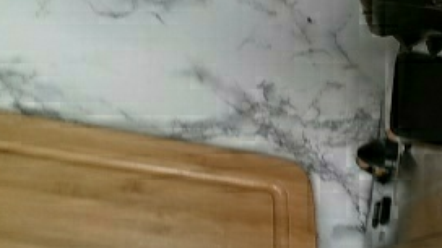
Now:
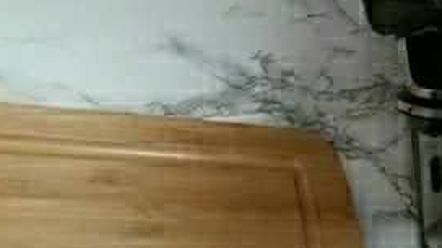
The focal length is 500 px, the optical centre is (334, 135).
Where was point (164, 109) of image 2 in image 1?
[183, 127]
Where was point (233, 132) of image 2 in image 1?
[231, 157]
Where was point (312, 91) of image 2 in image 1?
[302, 119]
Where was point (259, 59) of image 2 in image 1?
[263, 88]
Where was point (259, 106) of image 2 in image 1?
[257, 129]
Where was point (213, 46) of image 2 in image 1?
[226, 74]
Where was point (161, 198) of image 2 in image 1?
[172, 206]
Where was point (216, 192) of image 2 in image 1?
[213, 204]
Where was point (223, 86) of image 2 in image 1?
[231, 110]
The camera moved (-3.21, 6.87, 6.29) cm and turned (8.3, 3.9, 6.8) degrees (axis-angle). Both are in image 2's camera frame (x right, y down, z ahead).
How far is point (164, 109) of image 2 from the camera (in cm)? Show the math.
Match in image 1: (183, 127)
Lens distortion: small
Without the rotation = (183, 127) rotated by (-8.3, -3.9, -6.8) degrees = (148, 221)
Parallax in y = 221 - 109 = 112 px
Pixels from centre = 221 - 135 = 86 px
Depth = (focal length · move down - pixels from centre · move ahead) / parallax = (500 · 6.87 - 86 · 6.29) / 112 = (3435 - 540.94) / 112 = 2894.06 / 112 = 25.8 cm
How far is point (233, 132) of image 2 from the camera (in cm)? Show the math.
Match in image 1: (231, 157)
Lens distortion: small
Without the rotation = (231, 157) rotated by (-8.3, -3.9, -6.8) degrees = (201, 246)
Parallax in y = 246 - 132 = 114 px
Pixels from centre = 246 - 135 = 111 px
Depth = (focal length · move down - pixels from centre · move ahead) / parallax = (500 · 6.87 - 111 · 6.29) / 114 = (3435 - 698.19) / 114 = 2736.81 / 114 = 24.0 cm
